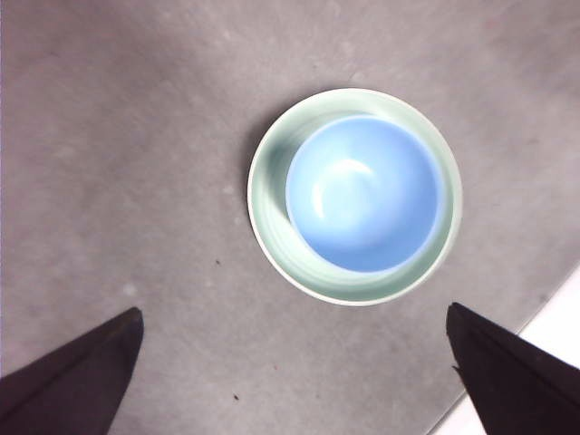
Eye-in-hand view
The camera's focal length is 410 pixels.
Q: At what distance from the camera does the surface at 553,410 appear?
A. 38 mm B. 78 mm C. 9 mm D. 19 mm
A: B
Q: Which is closest to the camera between the surface at 431,196 and the surface at 565,259?
A. the surface at 565,259 B. the surface at 431,196
A: B
Q: Is the surface at 295,139 nearer than 700 mm to the camera or not?
A. No B. Yes
A: B
Q: What's the distance from my viewpoint to the surface at 290,111?
A. 378 mm B. 80 mm C. 174 mm D. 822 mm
A: A
Q: Calculate the distance from the surface at 290,111 to the surface at 291,16.
A. 107 mm B. 75 mm
A: A
Q: Find the depth of the surface at 164,49.
A. 812 mm B. 391 mm
A: B
